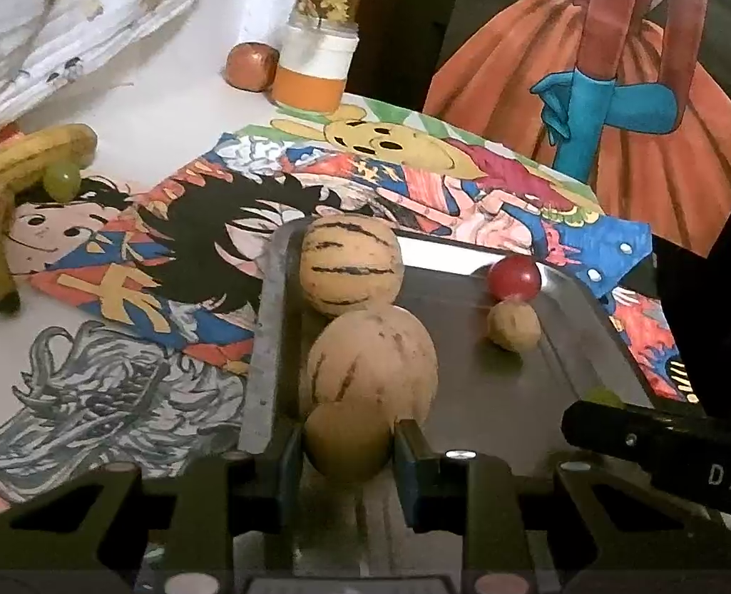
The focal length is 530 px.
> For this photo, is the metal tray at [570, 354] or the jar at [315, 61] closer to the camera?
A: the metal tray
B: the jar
A
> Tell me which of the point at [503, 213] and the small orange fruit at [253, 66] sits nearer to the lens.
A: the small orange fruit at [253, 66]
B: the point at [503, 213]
B
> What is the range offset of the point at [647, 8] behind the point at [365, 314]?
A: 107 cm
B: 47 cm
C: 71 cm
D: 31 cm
B
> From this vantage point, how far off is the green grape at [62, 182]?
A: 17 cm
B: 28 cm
B
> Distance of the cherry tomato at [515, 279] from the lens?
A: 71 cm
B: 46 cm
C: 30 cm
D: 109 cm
C
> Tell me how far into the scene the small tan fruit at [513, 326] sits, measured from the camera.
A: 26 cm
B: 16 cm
A
